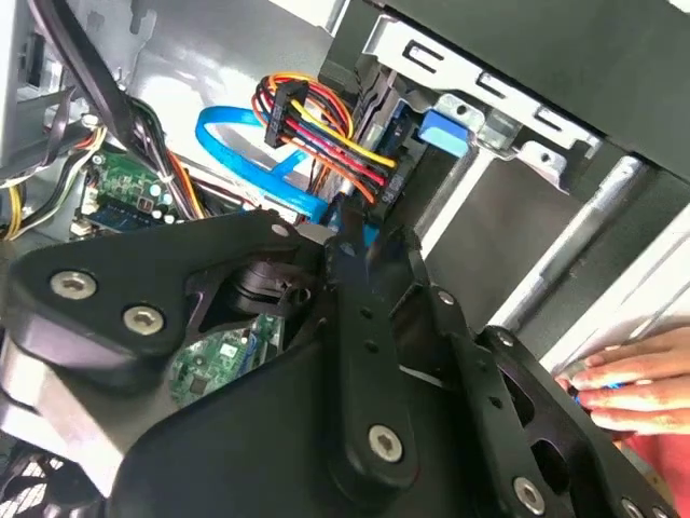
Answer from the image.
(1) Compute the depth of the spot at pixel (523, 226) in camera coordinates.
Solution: 213 mm
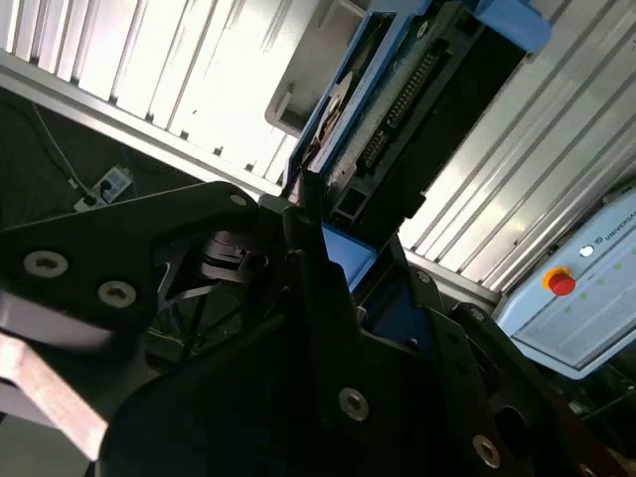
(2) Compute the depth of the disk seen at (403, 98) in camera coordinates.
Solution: 115 mm
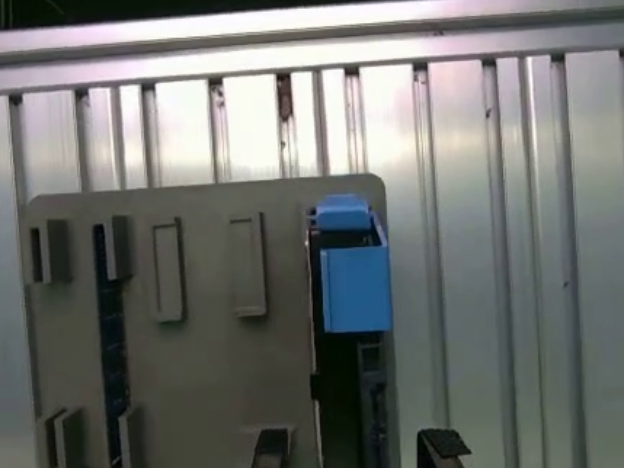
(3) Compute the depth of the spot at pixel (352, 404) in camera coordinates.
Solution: 184 mm
